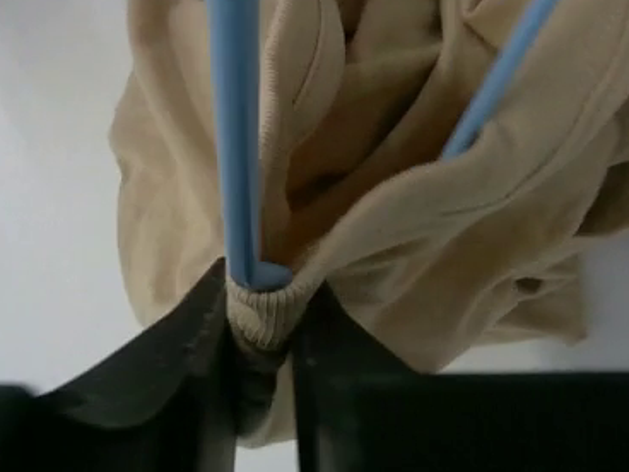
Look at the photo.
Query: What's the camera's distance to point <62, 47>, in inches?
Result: Point <62, 47> sits about 14.1 inches away.
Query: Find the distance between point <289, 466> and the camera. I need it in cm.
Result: Looks like 38.7 centimeters.
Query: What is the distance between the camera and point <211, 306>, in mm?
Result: Looks like 113 millimeters.
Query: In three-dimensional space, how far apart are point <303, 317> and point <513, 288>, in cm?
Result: About 13.6 centimeters apart.
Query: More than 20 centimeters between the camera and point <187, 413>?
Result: no
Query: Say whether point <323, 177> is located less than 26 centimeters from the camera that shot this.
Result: yes
